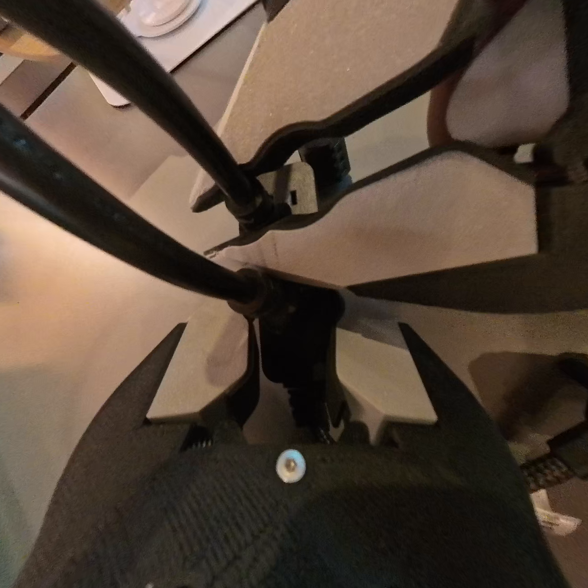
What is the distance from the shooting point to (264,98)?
6.1 cm

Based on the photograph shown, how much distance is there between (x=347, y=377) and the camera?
0.237 feet

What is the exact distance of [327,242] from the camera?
6.8 cm

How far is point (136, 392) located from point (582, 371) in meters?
0.179

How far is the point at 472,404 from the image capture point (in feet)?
0.215

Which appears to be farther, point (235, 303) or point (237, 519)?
point (235, 303)

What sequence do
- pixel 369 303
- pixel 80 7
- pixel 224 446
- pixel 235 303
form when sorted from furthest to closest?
1. pixel 369 303
2. pixel 235 303
3. pixel 224 446
4. pixel 80 7

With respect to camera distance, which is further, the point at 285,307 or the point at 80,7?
the point at 285,307

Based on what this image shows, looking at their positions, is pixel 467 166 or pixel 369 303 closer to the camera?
pixel 467 166

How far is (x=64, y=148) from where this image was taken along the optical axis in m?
0.259

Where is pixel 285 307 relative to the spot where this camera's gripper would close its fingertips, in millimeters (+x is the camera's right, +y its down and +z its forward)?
(-3, 20, -56)

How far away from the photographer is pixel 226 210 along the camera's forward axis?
0.188 meters

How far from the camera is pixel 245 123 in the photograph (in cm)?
6.6

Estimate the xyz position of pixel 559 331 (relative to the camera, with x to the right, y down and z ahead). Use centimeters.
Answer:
(12.9, 1.8, 12.0)

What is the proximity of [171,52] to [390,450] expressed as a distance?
1.233 feet

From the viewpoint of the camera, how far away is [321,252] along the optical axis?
0.070 meters

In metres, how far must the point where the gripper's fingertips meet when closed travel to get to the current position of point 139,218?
0.113

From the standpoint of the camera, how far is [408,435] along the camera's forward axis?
59 millimetres

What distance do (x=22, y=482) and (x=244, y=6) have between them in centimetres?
44.1

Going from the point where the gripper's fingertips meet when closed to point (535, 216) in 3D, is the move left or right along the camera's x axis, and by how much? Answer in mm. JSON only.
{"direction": "right", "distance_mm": 46}

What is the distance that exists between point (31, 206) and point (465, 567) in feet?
0.268

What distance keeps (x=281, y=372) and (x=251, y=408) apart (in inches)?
1.58

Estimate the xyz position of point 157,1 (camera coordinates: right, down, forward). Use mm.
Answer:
(-150, -322, 271)

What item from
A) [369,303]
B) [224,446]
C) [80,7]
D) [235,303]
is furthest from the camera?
[369,303]

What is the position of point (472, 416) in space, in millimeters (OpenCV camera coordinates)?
(45, 31, 63)

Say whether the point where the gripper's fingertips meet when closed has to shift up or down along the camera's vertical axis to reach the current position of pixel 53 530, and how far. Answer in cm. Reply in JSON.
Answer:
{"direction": "down", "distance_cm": 5.7}

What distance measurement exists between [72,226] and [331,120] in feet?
0.180
